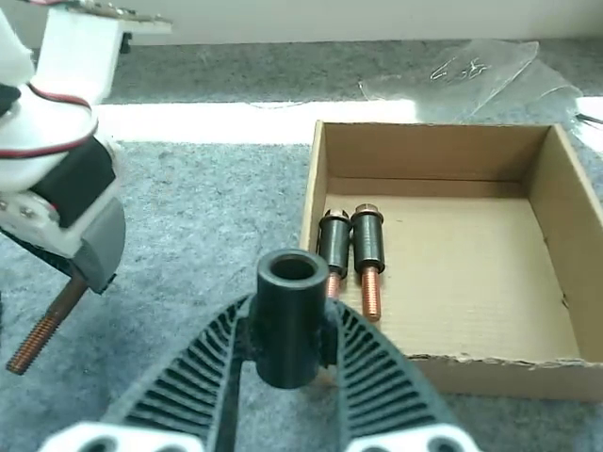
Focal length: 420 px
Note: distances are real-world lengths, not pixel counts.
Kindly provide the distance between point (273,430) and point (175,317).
Point (273,430) and point (175,317) are 8.4 cm apart.
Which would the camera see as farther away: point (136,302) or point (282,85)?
Out of point (136,302) and point (282,85), the one further from the camera is point (282,85).
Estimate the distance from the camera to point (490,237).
The estimated depth of point (490,237) from the camera is 26.8 cm.
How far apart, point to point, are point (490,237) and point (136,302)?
The estimated distance from point (136,302) to point (490,237) is 21.9 cm.
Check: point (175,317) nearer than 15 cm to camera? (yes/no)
No.
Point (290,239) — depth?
From the viewpoint of this photo, point (290,239) is 27.4 cm away.
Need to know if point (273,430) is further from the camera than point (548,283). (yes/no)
No.
